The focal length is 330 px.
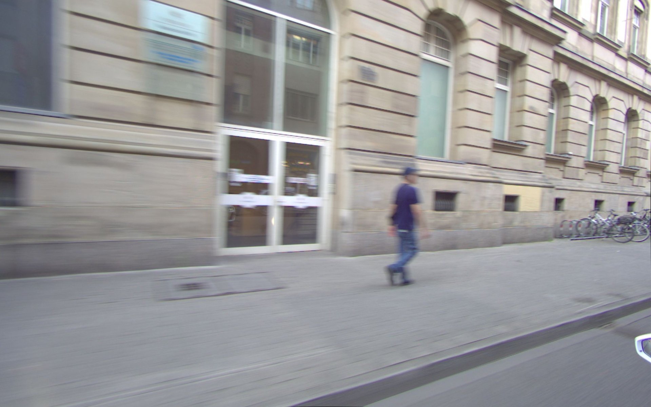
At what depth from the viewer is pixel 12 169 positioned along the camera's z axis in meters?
4.48

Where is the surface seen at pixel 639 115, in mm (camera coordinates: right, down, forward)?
(15851, -4401, 16953)

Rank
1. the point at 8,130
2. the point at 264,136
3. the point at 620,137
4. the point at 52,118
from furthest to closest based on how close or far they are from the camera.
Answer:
the point at 620,137 > the point at 264,136 > the point at 52,118 > the point at 8,130

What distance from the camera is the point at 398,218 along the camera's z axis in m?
4.93

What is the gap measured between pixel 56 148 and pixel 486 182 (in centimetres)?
924

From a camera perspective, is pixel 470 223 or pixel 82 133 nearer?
pixel 82 133

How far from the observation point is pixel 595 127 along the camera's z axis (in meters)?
15.2

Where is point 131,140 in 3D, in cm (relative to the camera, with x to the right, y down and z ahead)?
(-293, -94, 497)

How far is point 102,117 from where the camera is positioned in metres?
4.94

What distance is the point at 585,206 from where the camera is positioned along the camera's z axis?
46.2 feet

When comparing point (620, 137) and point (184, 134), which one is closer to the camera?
point (184, 134)

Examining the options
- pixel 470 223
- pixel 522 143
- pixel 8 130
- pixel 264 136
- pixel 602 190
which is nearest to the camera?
pixel 8 130

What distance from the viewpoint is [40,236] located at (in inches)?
175

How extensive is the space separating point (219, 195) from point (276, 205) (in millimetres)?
1167

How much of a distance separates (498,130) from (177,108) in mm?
9928

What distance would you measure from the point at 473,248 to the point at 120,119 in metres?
8.02

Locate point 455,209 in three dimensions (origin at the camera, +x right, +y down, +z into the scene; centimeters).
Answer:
(328, 8, 861)

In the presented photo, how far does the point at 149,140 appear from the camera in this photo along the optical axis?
5.09m

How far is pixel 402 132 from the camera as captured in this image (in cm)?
790

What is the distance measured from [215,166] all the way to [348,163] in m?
2.63

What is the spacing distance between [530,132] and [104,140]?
11838 millimetres

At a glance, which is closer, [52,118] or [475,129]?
[52,118]

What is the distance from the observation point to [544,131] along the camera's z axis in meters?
13.6
